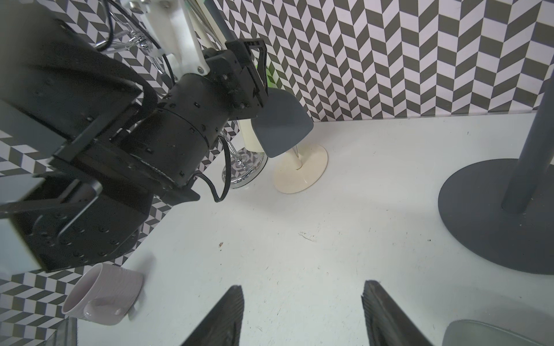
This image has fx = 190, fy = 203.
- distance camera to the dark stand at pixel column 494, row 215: 22.6cm
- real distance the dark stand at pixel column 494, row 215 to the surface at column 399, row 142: 17.2cm
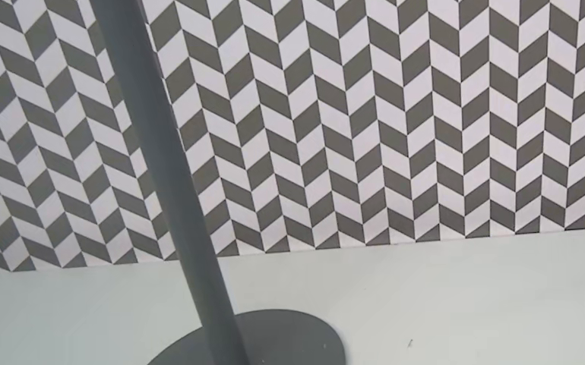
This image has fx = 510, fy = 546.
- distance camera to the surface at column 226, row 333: 36.8cm
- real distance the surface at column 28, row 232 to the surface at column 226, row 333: 38.8cm
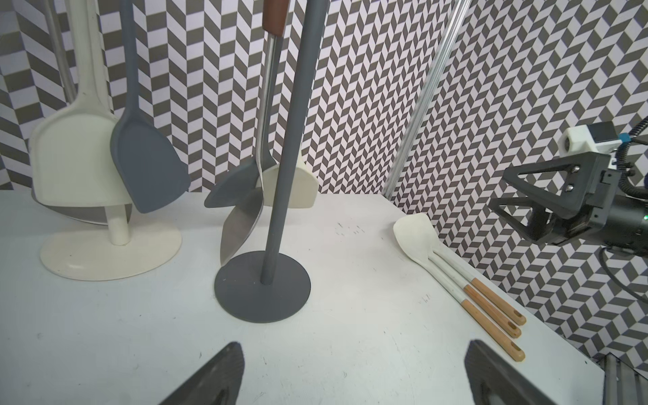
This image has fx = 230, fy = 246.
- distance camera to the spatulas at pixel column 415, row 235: 61.8cm
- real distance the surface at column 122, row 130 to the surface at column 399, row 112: 71.9cm
